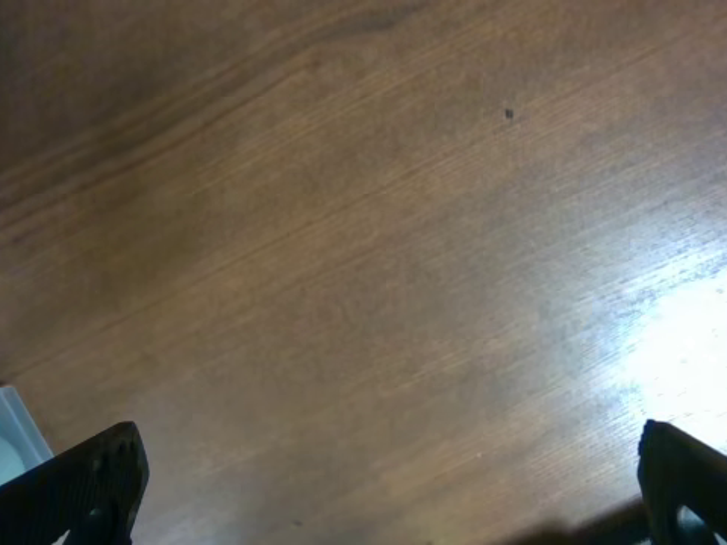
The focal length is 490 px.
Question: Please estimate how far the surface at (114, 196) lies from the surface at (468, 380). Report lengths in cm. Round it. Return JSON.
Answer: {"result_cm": 23}

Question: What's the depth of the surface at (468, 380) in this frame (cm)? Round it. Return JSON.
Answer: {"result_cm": 29}

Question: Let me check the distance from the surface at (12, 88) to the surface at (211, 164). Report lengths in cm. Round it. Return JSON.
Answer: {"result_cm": 12}

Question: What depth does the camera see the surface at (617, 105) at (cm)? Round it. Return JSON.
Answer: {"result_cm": 26}

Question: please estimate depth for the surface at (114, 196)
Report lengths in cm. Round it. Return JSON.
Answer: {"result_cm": 28}

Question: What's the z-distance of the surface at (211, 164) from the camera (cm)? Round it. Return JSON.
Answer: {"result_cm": 27}

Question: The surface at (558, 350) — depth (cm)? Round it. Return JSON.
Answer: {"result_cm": 28}

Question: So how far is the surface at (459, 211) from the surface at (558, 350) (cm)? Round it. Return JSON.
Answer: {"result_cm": 10}

